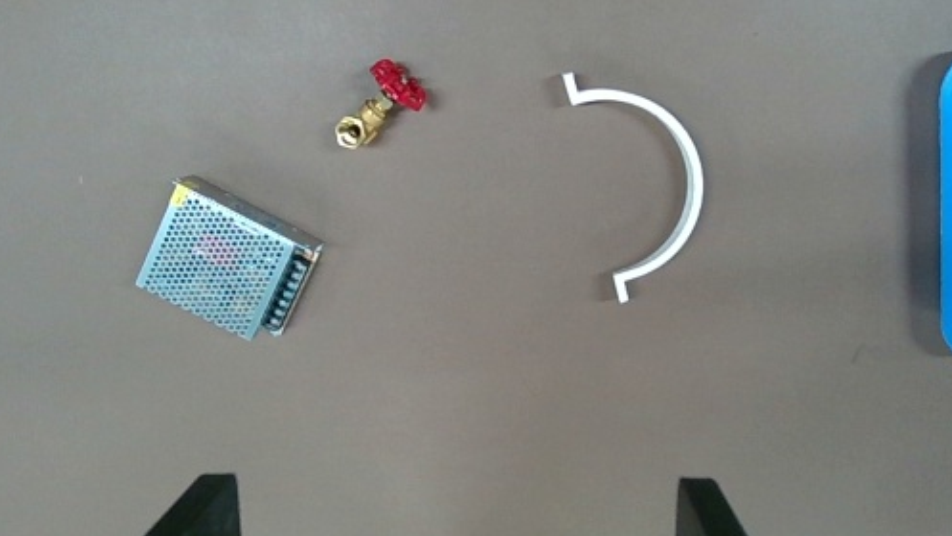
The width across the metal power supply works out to five inches.
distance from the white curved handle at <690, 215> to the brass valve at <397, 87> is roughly ten inches
